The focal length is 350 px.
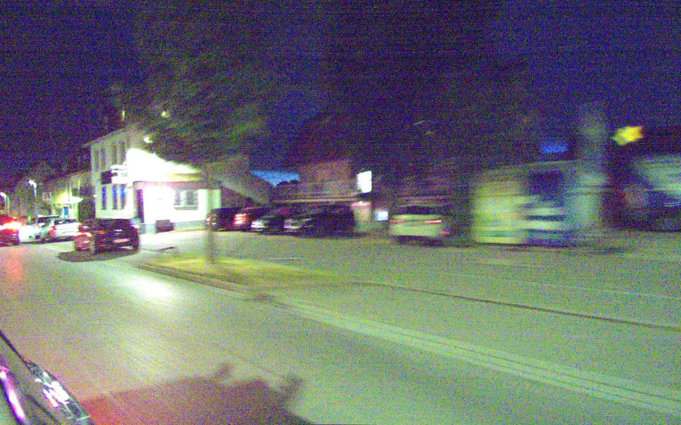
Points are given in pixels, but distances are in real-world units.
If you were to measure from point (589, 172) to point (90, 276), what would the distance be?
1356cm

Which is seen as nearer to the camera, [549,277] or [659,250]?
[549,277]

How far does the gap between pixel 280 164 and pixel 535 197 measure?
24.0m

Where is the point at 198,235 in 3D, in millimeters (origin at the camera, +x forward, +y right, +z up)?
(20431, -7878, -1350)

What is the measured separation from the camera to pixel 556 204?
9365 mm

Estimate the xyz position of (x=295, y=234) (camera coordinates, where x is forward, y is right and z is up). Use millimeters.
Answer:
(18473, -2079, -1163)

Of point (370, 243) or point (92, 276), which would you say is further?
point (370, 243)

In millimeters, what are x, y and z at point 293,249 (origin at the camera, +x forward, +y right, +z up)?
(12416, -1448, -1302)

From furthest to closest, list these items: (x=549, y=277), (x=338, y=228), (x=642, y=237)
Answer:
(x=338, y=228) → (x=642, y=237) → (x=549, y=277)

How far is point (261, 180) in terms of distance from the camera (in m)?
32.4

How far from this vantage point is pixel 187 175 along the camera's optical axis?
26.7 metres

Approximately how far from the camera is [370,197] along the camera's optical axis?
83.1 ft

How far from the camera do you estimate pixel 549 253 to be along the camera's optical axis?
905 cm

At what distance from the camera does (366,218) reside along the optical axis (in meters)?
25.9

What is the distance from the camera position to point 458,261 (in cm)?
851

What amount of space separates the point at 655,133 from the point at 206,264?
47330mm

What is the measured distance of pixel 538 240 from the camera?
966 centimetres

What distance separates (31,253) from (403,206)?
15.8m

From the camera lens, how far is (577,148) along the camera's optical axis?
135 ft

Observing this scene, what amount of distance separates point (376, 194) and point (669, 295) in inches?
790

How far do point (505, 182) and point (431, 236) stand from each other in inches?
112

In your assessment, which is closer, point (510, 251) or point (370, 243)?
point (510, 251)

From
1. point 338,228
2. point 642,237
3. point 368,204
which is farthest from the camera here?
point 368,204
